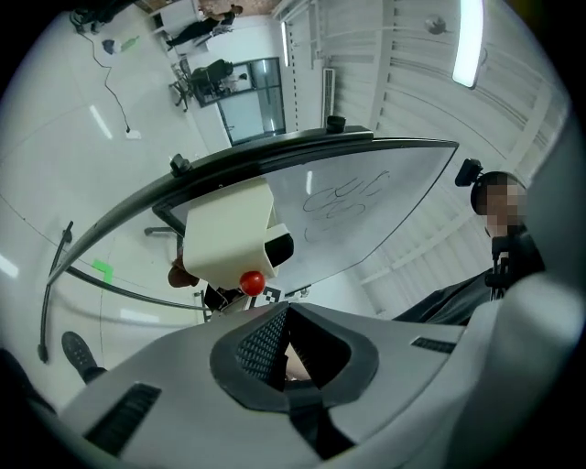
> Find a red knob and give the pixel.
(252,283)
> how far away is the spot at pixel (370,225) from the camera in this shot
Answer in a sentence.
The camera sees the spot at pixel (370,225) at a depth of 504 millimeters.
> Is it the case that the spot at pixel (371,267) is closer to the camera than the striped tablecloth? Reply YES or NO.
I can't spot any striped tablecloth.
